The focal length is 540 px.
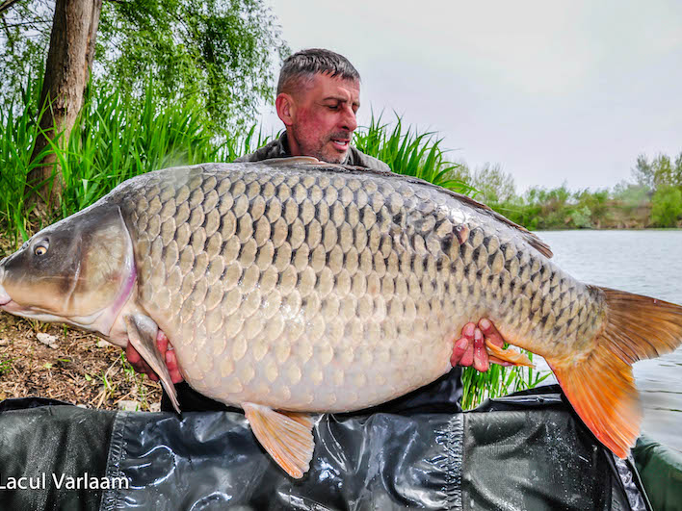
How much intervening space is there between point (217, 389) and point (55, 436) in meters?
0.41

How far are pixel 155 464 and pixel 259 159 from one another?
45.3 inches

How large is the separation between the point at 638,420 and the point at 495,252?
473 mm

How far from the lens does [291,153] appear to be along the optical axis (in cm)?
204

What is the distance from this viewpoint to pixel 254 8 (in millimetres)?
9144

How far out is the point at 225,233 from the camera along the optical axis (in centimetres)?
111

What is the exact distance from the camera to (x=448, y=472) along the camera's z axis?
1.25 m

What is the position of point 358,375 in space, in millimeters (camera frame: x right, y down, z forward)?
(36, 245, 1102)

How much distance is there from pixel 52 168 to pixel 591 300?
2.65 metres

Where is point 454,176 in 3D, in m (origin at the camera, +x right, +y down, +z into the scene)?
(0.84, -0.59, 4.04)

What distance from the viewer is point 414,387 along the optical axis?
119 centimetres

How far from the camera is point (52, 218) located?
2.71m

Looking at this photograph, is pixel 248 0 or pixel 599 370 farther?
pixel 248 0

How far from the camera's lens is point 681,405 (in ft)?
11.8

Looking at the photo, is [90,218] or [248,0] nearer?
[90,218]

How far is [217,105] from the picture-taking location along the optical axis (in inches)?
316

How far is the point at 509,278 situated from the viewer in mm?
1160

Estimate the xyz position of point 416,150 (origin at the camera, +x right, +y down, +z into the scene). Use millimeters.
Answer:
(408, -566, 2923)

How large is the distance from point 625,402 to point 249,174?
0.96 metres

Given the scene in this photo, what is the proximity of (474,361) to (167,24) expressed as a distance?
781 cm

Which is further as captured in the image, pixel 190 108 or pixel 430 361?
pixel 190 108

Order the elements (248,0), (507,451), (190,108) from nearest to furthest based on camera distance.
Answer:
(507,451)
(190,108)
(248,0)

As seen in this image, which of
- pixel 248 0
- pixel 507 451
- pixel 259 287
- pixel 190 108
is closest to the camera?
pixel 259 287
